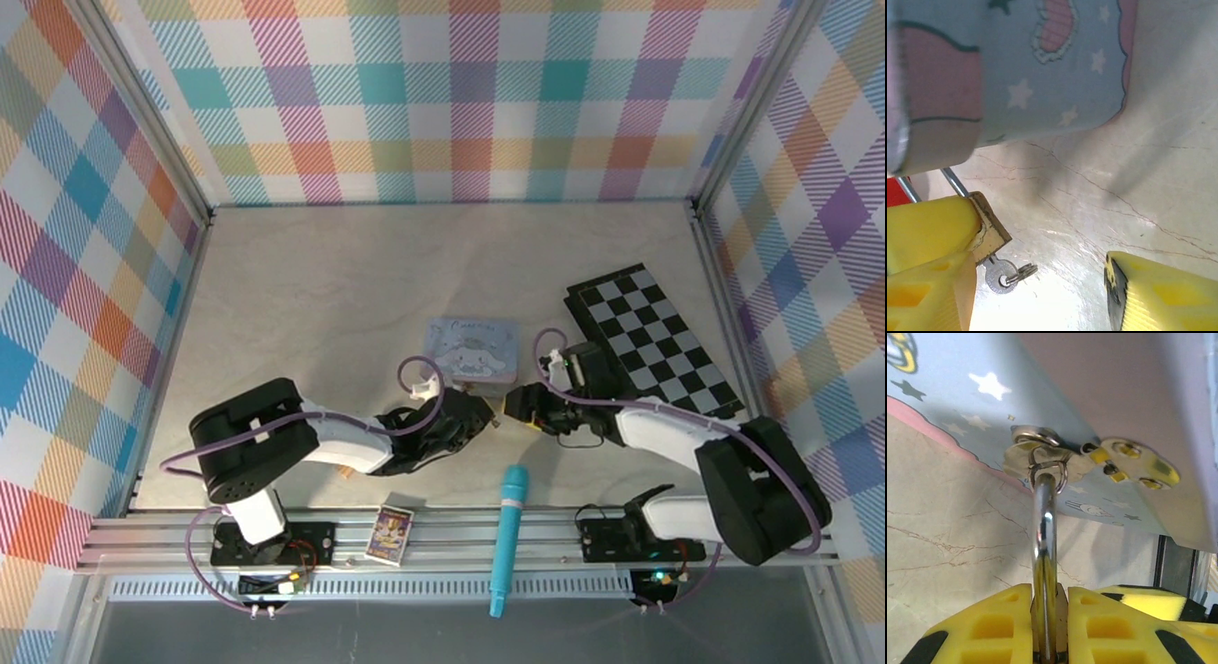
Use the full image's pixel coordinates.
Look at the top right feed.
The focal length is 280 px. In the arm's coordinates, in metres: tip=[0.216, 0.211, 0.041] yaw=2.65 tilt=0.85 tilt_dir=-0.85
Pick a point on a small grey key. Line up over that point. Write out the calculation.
Small grey key: pixel (1001, 277)
Where the gripper would land: (1098, 234)
Error right in the picture ≈ -0.027 m
Error up in the picture ≈ -0.019 m
Picture right, in the arm's axes = (cos(yaw), sin(yaw)) = (cos(2.65), sin(2.65)) = (-0.882, 0.472)
Picture up, in the arm's axes = (-sin(yaw), cos(yaw)) = (-0.472, -0.882)
Move = error right · picture right + error up · picture up = -0.027 · (-0.882, 0.472) + (-0.019) · (-0.472, -0.882) = (0.033, 0.004) m
Target = tip + move = (0.216, 0.211) + (0.033, 0.004) = (0.249, 0.215) m
Length of the move = √(0.033² + 0.004²) = 0.033 m
Lined up before the move (within 0.02 m)? 0.033 ≥ 0.02, so no
